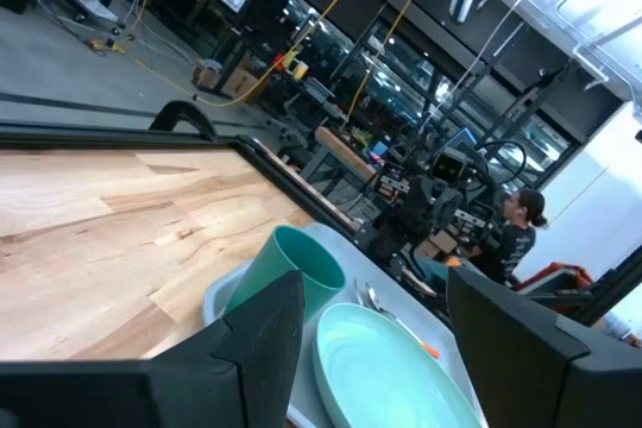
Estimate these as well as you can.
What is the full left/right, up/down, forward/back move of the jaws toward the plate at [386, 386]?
Move the gripper 4.5 cm right, 28.0 cm down and 25.5 cm forward.
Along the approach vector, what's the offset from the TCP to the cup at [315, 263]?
23.5 cm in the pointing direction.
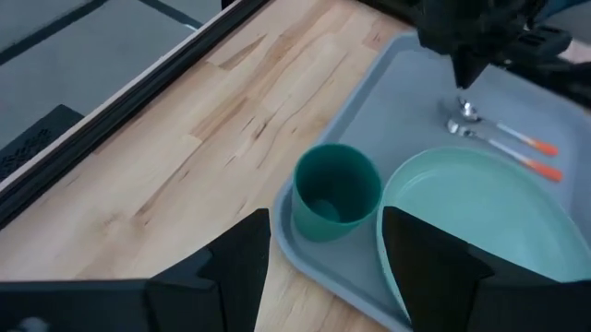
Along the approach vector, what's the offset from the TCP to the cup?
20.0 cm in the pointing direction.
